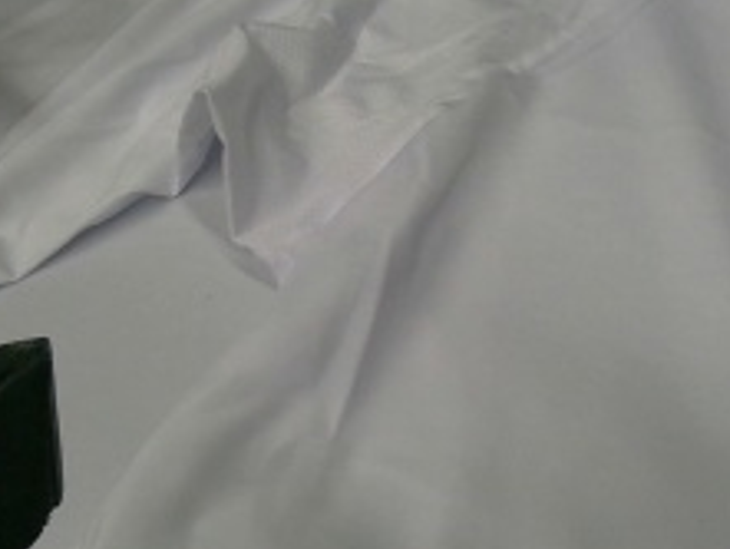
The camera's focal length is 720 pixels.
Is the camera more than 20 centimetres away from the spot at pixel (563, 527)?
Nope.
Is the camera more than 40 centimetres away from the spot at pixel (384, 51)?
Nope.
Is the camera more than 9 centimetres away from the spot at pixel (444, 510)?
Yep.
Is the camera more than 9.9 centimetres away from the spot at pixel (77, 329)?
Yep.
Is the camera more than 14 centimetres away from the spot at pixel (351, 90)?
Yep.
